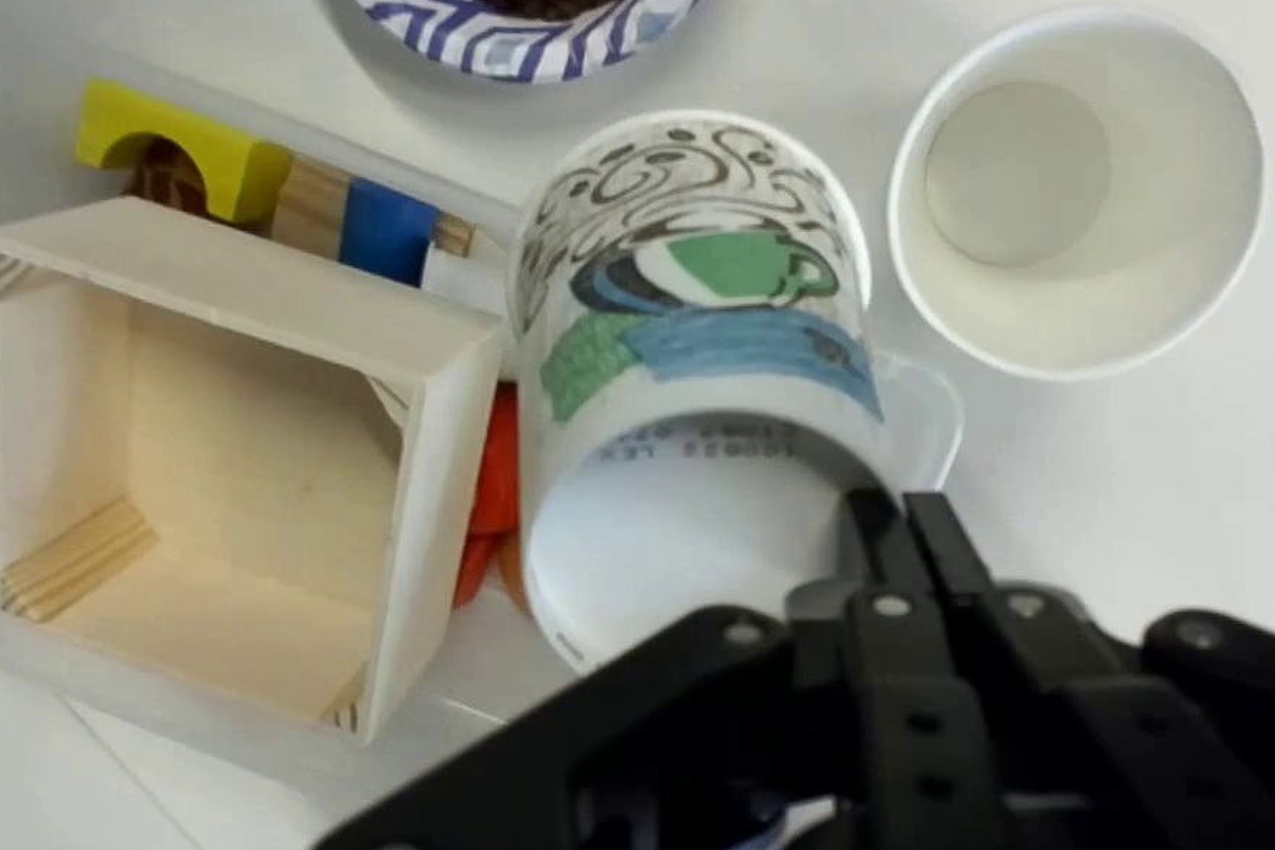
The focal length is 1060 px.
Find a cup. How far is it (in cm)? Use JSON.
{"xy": [1074, 199], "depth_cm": 34.6}
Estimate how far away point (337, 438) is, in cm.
36.4
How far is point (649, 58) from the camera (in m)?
0.361
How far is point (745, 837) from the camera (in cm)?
12.2
